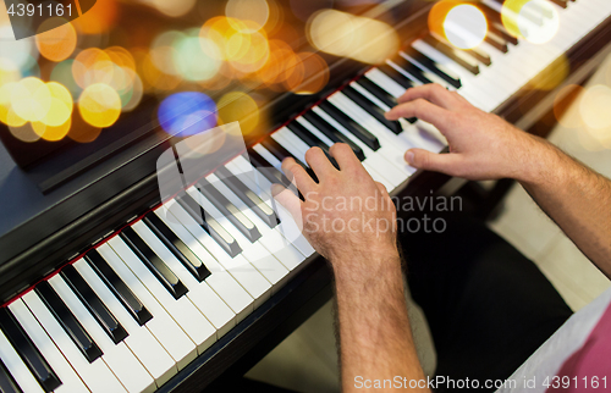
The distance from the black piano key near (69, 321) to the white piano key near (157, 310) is 3 inches.
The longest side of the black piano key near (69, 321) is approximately 3 inches.
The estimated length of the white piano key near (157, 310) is 5 inches.
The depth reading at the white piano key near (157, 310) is 22 inches.
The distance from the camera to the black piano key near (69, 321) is 22 inches.
